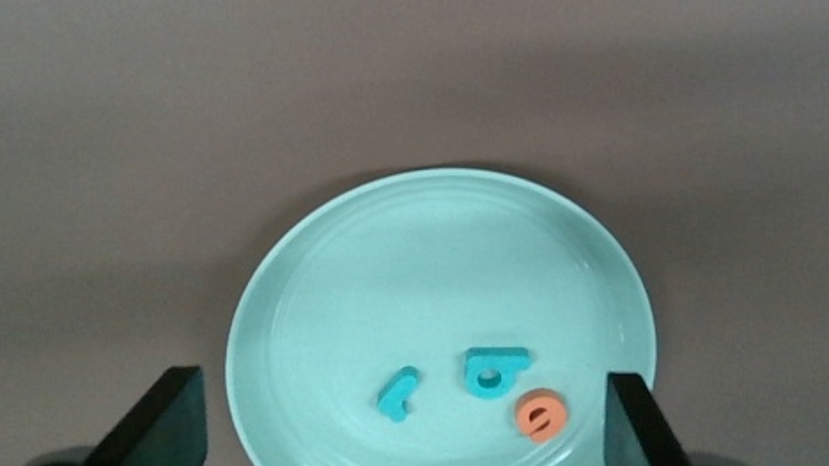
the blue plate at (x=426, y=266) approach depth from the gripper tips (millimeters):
161
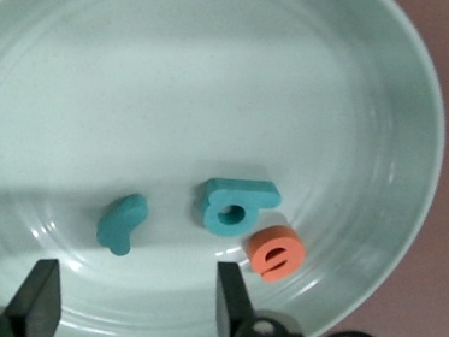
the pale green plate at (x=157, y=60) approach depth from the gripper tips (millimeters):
15
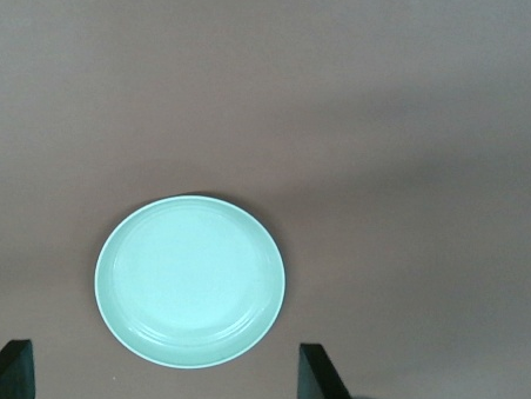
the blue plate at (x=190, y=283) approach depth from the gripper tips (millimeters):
327
